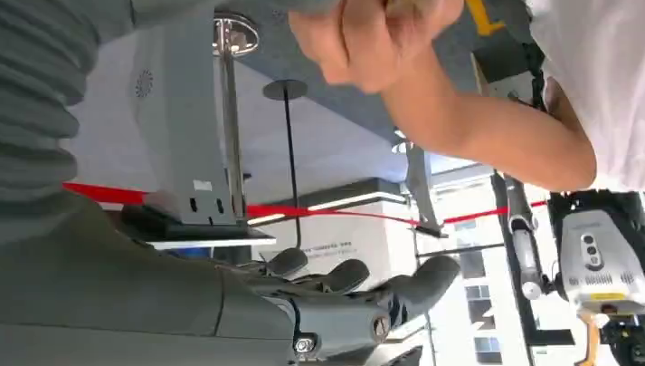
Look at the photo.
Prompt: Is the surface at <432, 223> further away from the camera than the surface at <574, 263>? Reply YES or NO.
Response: YES

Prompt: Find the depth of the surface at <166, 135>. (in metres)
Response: 1.17 metres

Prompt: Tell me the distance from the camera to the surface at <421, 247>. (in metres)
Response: 6.13 metres

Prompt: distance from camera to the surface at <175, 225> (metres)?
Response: 1.07 metres

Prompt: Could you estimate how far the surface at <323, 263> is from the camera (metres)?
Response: 5.73 metres

